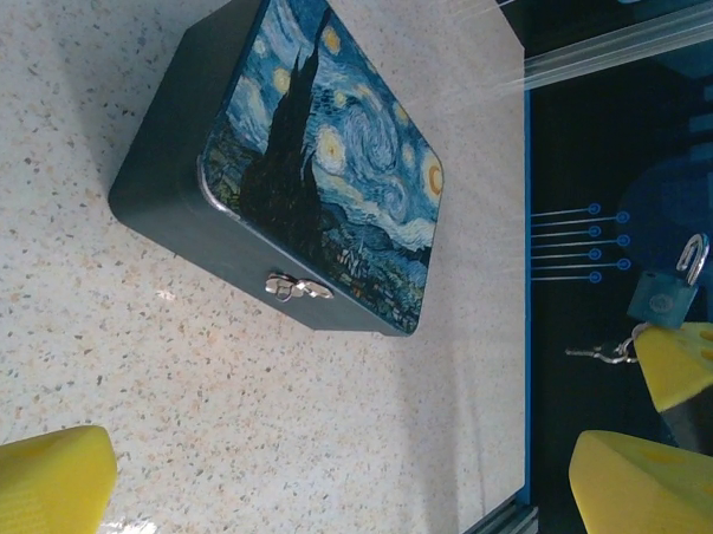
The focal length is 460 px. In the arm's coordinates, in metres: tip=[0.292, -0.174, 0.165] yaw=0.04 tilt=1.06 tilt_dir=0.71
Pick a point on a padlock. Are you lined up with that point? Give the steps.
Padlock: pixel (663, 295)
Going straight down, the gripper lands at: (36, 389)
Error right in the picture ≈ 0.214 m
Error up in the picture ≈ 0.042 m
Picture right, in the arm's axes = (cos(yaw), sin(yaw)) = (cos(0.04), sin(0.04)) = (0.999, 0.040)
Picture up, in the arm's axes = (-sin(yaw), cos(yaw)) = (-0.040, 0.999)
Move = error right × picture right + error up × picture up = 0.214 × (0.999, 0.040) + 0.042 × (-0.040, 0.999) = (0.212, 0.051) m
Goal = tip + move = (0.292, -0.174) + (0.212, 0.051) = (0.504, -0.123) m
Length of the move = √(0.212² + 0.051²) = 0.218 m
Lined up (within 0.02 m)? 0.218 ≥ 0.02, so no
